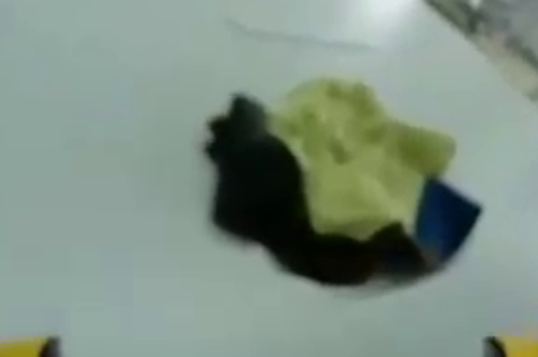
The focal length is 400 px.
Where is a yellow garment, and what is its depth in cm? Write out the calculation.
Pixel: (369, 162)
Edges: (272, 116), (416, 204)
Apparent size = √((416 - 272)² + (204 - 116)²) = 169 px
Real size ≈ 18.0 cm
Depth = focal length × real size / apparent size = 400 × 18.0 / 169 = 42.6 cm
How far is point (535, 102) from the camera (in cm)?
210.4
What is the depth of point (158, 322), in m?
0.27
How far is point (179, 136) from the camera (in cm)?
40.6
